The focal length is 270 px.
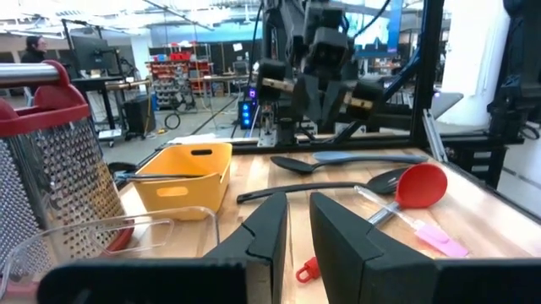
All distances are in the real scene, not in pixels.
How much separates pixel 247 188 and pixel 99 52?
12.472ft

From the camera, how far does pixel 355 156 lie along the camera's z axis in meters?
0.596

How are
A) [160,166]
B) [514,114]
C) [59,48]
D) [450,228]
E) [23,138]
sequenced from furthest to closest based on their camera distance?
[59,48]
[514,114]
[160,166]
[450,228]
[23,138]

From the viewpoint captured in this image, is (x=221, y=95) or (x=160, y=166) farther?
(x=221, y=95)

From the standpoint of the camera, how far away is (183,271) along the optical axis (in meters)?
0.035

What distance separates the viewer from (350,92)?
1.321ft

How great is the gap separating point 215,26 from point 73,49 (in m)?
1.957

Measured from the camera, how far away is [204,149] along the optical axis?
553 mm

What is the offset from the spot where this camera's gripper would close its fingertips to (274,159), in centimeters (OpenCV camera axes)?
(-0.7, -0.9, 47.9)

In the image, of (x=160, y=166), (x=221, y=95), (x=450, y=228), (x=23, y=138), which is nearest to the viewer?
(x=23, y=138)

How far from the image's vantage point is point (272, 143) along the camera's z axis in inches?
27.12

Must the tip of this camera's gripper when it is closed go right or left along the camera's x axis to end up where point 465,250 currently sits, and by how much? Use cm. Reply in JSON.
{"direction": "right", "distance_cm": 22.1}

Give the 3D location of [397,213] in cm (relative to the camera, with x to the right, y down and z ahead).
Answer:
(18.3, 8.6, 39.8)

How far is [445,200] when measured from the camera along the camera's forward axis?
429 millimetres

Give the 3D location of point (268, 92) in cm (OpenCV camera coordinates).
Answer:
(-0.7, -9.4, 41.3)

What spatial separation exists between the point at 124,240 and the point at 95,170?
10.0cm

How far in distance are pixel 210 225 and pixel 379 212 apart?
0.245 meters

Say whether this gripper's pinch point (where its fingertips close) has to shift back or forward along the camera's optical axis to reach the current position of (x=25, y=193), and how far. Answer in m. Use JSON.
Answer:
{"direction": "forward", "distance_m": 0.157}

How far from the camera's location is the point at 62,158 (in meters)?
0.293

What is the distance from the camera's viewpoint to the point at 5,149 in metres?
0.250

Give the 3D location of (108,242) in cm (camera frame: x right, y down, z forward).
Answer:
(-20.7, 11.1, 34.2)

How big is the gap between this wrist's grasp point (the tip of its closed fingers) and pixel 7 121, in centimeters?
28.7

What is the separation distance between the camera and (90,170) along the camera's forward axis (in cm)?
33.0

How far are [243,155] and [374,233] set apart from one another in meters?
0.595

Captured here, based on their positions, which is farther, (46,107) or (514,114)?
(514,114)

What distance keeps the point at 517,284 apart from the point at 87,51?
4093 mm

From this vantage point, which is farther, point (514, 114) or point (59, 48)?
point (59, 48)
